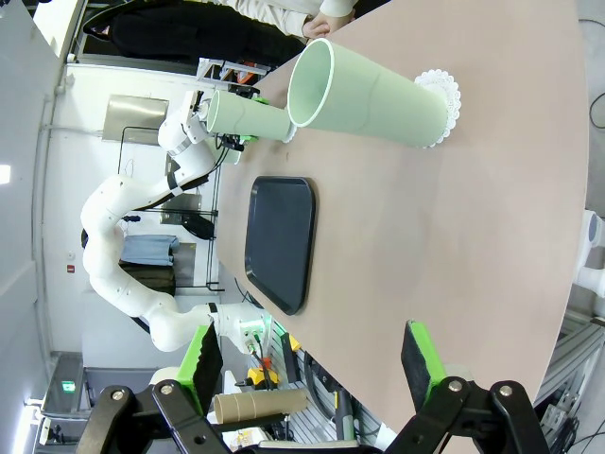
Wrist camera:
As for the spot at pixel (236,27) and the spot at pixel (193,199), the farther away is the spot at pixel (193,199).
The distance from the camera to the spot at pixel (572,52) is 0.20 m.
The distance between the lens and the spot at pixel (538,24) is 0.23 m.
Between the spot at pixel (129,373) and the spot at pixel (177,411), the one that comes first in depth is the spot at pixel (177,411).
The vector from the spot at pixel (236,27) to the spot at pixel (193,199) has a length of 2.56 m.
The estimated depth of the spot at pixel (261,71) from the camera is 3.20 m.
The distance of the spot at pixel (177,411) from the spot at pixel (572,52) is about 0.37 m.
